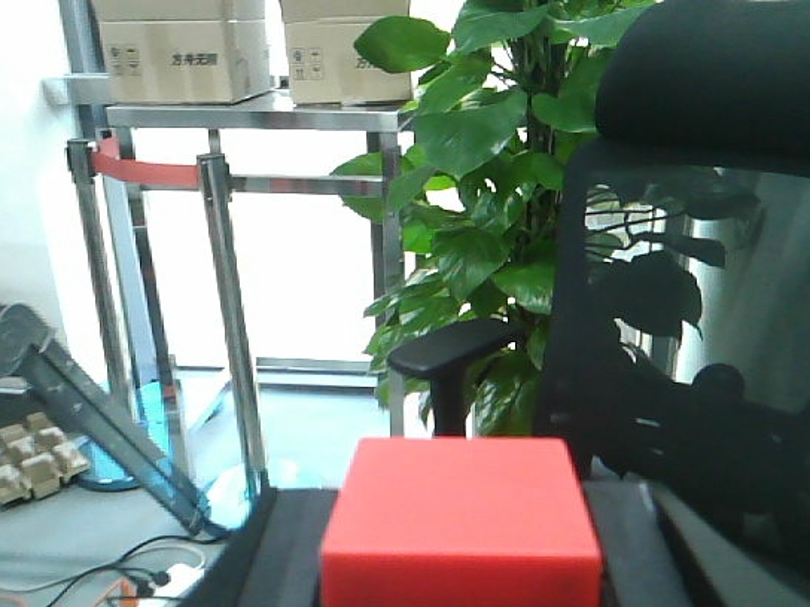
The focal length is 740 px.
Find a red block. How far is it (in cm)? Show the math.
Pixel: (462, 561)
Opposite edges: (322, 575), (599, 575)
Apparent size = 599 − 322 = 277 px
True size ≈ 3.3 cm
Depth = focal length × true size ÷ apparent size = 740 × 3.3 ÷ 277 = 8.8 cm
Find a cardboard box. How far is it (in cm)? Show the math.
Pixel: (177, 60)
Opposite edges: (106, 63), (267, 60)
Apparent size = √((267 − 106)² + (63 − 60)²) = 161 px
True size ≈ 35.7 cm
Depth = focal length × true size ÷ apparent size = 740 × 35.7 ÷ 161 = 164.1 cm
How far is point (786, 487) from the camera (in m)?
1.021
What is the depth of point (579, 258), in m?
1.135
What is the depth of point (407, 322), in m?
1.453
